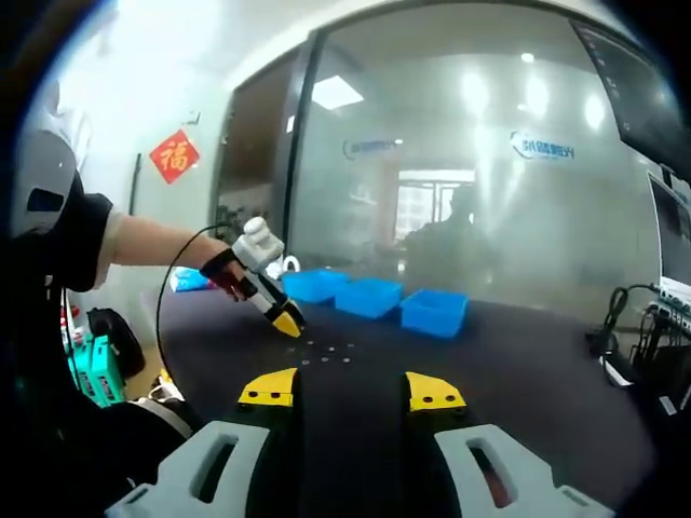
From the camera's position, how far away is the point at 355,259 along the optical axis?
88.5 cm

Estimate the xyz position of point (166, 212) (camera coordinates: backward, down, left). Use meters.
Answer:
(-1.223, -0.406, 1.400)

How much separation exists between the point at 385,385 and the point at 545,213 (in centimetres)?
68.0

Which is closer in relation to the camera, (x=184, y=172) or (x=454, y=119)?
(x=454, y=119)

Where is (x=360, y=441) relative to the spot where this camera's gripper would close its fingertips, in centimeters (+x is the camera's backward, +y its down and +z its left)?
(-2.7, 9.4, 0.9)

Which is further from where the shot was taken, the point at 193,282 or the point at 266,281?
the point at 193,282

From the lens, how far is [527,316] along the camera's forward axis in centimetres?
48.4

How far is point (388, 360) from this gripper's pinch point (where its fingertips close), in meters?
0.194

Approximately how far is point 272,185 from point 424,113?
30.11 inches

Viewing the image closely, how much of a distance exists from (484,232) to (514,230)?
0.334 feet

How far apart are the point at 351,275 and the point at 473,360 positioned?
64.8 cm

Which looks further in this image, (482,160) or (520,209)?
(482,160)

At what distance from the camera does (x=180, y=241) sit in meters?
0.292

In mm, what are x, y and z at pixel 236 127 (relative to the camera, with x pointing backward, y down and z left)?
(-1371, -1090, 937)

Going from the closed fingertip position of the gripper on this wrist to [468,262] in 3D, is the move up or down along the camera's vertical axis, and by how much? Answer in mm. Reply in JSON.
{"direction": "up", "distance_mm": 69}

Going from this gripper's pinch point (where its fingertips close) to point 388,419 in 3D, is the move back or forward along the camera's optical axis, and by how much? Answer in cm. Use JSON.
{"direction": "forward", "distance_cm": 5.7}

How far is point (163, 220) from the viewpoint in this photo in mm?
1215

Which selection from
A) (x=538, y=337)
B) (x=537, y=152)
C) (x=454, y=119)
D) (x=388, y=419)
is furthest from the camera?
(x=454, y=119)

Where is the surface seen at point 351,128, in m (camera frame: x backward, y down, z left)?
(-0.832, -0.576, 0.022)

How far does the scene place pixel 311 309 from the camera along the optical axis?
50.3cm

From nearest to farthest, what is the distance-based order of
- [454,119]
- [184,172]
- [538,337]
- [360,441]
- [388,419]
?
[360,441]
[388,419]
[538,337]
[454,119]
[184,172]

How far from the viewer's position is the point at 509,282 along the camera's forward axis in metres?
0.600

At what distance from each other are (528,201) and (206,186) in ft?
6.469

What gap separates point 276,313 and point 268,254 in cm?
9.4

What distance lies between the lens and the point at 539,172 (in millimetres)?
502

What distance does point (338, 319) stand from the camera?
451mm

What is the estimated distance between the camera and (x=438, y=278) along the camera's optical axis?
72.4 cm
